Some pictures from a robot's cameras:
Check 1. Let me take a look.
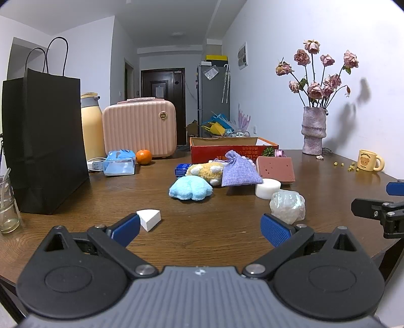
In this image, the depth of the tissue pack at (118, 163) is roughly 21.8 inches.
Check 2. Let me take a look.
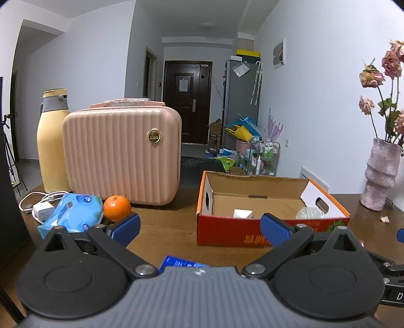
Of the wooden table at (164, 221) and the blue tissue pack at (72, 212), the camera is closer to the blue tissue pack.
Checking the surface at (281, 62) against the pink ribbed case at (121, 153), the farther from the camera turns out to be the surface at (281, 62).
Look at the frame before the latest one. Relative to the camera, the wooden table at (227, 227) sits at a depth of 12.2 inches.
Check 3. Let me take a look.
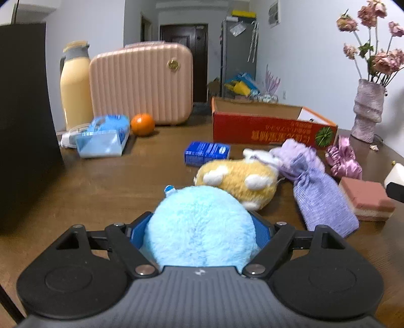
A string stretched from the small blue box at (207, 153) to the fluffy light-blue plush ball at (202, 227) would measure 8.5 inches.
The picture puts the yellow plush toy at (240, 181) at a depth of 8.3 inches.
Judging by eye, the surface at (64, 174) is 11.8 inches from the camera.
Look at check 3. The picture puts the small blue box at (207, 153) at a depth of 12.6 inches.
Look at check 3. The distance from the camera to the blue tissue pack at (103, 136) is 13.4 inches.
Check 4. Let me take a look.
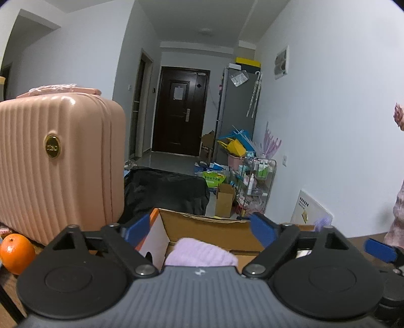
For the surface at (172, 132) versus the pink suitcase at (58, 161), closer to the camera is the pink suitcase at (58, 161).
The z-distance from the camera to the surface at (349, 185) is 29.4 inches.
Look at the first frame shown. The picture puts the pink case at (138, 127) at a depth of 27.8 inches.
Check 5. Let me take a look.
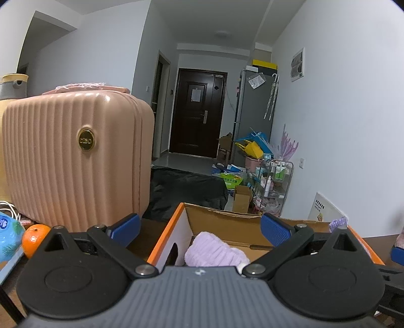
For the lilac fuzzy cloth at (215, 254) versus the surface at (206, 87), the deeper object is the surface at (206, 87).
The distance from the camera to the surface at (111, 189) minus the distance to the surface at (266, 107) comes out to -92.5 inches.
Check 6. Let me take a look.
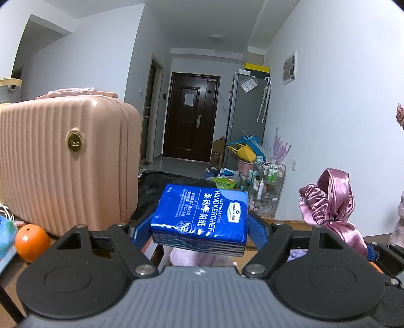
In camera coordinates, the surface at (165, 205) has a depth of 5.5 inches.
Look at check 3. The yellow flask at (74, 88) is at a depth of 17.8 inches.
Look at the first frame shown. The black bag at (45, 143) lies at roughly 12.3 inches from the camera.
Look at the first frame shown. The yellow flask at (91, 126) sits 26.9 inches from the camera.
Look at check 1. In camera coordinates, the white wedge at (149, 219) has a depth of 11.8 inches.
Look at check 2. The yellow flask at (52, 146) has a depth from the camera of 15.6 inches.
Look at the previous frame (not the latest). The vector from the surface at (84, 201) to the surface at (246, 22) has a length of 131.7 inches.
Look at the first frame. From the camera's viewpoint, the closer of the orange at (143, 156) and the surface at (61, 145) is the surface at (61, 145).
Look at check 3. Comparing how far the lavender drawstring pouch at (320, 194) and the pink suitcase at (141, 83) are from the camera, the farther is the pink suitcase.
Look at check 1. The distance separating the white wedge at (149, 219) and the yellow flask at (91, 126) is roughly 23.5 inches.
